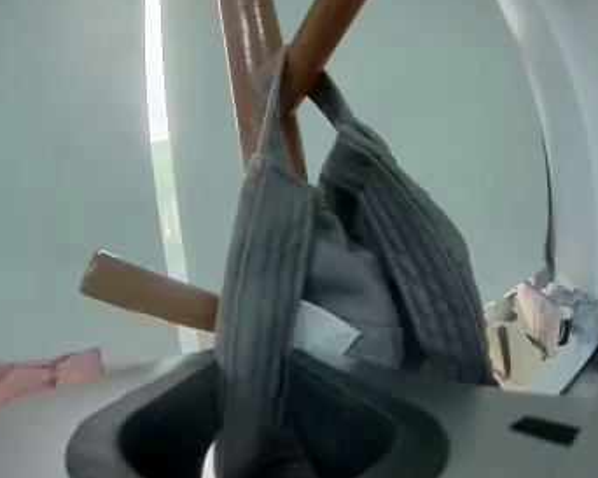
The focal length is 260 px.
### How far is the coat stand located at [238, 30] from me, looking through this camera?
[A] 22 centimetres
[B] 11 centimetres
[B] 11 centimetres

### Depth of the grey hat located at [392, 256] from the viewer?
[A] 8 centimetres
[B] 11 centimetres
[B] 11 centimetres

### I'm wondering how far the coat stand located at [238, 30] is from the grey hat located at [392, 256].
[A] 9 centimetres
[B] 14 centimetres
[B] 14 centimetres

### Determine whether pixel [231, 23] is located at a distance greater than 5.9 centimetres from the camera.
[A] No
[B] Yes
[B] Yes

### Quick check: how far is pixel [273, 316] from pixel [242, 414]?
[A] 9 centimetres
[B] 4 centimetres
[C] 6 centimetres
[B] 4 centimetres

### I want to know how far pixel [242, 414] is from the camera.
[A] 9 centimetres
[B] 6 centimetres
[A] 9 centimetres

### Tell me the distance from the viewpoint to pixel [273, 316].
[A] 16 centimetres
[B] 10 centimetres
[B] 10 centimetres

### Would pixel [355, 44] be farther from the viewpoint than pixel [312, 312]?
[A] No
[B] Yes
[B] Yes

